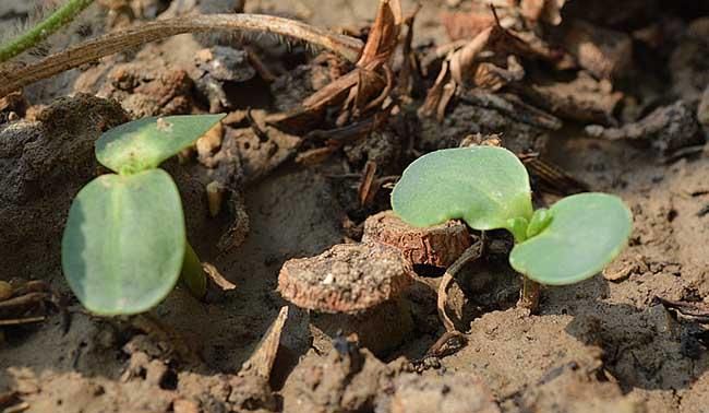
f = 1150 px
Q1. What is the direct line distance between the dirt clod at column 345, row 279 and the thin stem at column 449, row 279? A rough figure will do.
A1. 27 millimetres

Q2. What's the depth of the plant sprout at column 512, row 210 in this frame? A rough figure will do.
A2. 188 millimetres

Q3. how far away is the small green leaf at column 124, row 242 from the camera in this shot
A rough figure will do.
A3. 175 millimetres

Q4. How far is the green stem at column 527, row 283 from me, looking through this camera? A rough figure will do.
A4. 198 millimetres

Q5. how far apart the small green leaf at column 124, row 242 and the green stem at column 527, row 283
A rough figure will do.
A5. 69 millimetres

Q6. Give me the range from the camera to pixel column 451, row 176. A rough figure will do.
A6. 193 millimetres

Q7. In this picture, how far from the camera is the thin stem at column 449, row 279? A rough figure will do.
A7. 206 millimetres

